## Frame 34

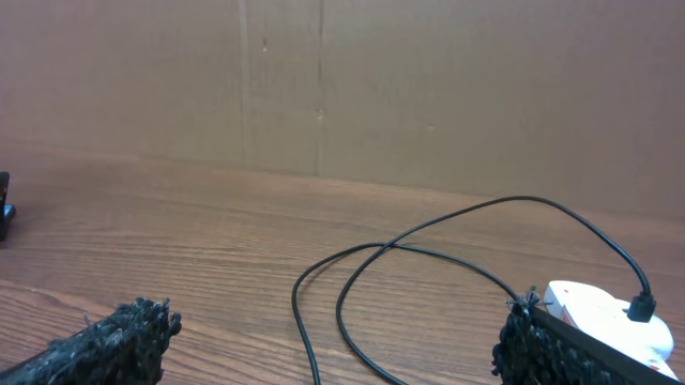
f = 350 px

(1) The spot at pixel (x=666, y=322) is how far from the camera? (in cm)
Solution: 35.1 centimetres
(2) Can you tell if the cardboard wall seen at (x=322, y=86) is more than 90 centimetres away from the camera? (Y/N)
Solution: N
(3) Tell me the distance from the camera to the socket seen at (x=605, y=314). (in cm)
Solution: 27.9 centimetres
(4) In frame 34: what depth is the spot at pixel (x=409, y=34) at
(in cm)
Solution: 53.7 centimetres
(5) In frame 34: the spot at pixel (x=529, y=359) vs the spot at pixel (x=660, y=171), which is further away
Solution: the spot at pixel (x=660, y=171)
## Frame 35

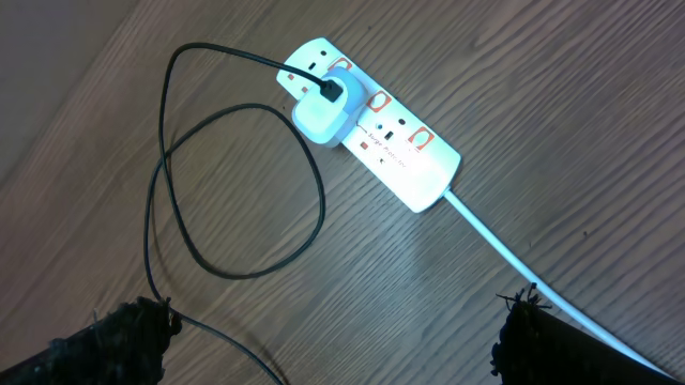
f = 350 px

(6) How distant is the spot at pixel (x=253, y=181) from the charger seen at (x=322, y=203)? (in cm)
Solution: 8.8 centimetres
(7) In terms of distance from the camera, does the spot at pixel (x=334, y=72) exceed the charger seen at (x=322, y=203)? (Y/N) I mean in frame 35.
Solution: N
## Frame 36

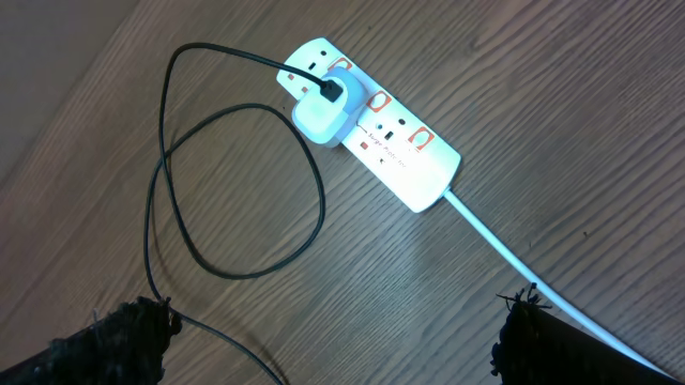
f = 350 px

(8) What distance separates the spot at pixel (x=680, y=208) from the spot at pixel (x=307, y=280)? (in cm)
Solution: 32.5 centimetres
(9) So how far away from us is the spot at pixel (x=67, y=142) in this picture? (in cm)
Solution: 48.8 centimetres
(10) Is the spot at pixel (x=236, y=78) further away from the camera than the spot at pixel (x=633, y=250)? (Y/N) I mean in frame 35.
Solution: Y
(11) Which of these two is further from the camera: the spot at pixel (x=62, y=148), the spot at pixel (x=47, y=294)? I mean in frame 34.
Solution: the spot at pixel (x=62, y=148)
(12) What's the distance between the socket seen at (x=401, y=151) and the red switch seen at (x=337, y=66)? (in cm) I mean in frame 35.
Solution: 9.6 centimetres
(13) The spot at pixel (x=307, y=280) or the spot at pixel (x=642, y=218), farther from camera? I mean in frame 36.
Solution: the spot at pixel (x=307, y=280)
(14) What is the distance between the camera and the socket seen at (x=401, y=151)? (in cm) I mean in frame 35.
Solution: 31.5 centimetres
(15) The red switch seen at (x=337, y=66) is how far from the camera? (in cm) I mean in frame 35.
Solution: 31.3 centimetres
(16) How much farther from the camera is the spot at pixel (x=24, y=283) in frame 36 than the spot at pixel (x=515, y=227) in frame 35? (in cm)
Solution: 19.2 centimetres
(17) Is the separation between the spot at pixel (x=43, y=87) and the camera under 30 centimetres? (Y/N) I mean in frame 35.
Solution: N
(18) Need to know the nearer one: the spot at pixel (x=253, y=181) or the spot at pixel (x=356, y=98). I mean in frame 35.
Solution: the spot at pixel (x=356, y=98)
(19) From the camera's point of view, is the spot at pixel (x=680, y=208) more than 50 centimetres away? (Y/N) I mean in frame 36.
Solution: N
